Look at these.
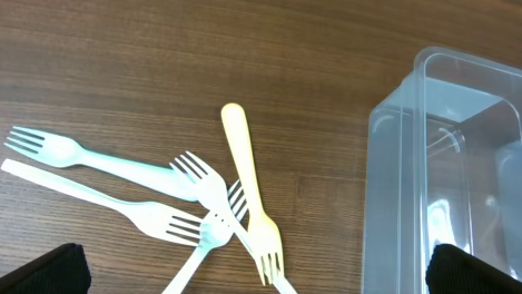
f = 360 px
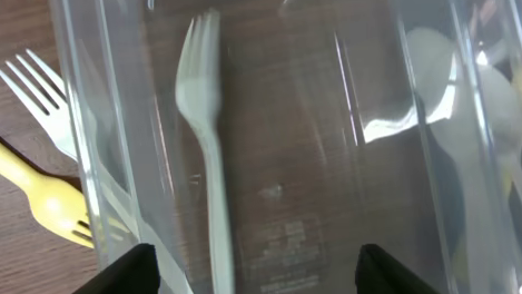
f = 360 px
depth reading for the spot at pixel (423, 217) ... 22.3 centimetres
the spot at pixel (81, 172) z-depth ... 19.4 centimetres
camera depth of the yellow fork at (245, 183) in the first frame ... 31.9 centimetres
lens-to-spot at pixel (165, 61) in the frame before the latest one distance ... 34.1 centimetres
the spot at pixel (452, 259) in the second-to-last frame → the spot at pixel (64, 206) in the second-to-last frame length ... 28.3 centimetres
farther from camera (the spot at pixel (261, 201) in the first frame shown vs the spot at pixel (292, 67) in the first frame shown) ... the spot at pixel (292, 67) in the first frame shown
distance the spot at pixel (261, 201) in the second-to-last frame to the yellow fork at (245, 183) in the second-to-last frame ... 2.2 centimetres
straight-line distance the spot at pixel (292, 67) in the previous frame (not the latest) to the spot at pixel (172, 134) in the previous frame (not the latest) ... 14.0 centimetres
